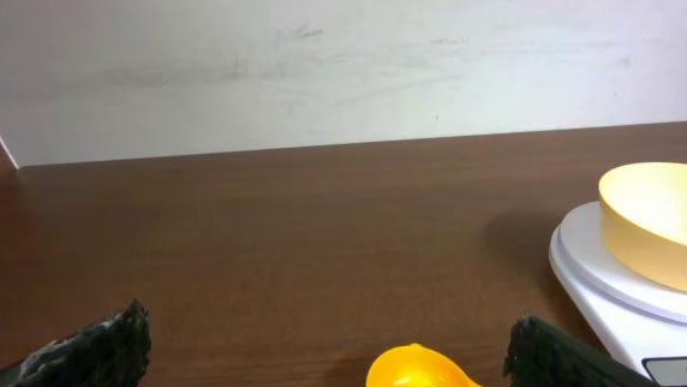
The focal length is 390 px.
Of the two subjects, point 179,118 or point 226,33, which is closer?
point 226,33

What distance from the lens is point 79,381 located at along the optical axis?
6.9cm

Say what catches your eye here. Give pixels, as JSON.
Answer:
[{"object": "scoop", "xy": [423, 381]}]

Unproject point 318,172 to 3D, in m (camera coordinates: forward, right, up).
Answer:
(0.544, -0.035, 0.029)

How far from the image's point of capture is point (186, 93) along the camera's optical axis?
58.1 centimetres

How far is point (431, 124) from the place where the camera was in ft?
2.00

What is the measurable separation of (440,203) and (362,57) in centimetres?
24.6

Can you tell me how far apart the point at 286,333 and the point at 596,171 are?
1.416 ft

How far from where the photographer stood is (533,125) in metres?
0.61

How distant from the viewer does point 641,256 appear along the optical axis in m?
0.27

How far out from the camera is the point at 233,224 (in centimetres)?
44.6

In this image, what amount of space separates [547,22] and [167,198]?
1.852 feet

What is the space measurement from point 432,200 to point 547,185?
142 mm

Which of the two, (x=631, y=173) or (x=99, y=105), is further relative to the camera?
(x=99, y=105)

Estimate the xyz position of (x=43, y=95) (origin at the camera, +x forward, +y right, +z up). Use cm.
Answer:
(57.9, -45.7, 14.9)

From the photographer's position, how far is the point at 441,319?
309 mm

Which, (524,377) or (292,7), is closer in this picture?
(524,377)

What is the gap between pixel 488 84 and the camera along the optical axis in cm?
57.8
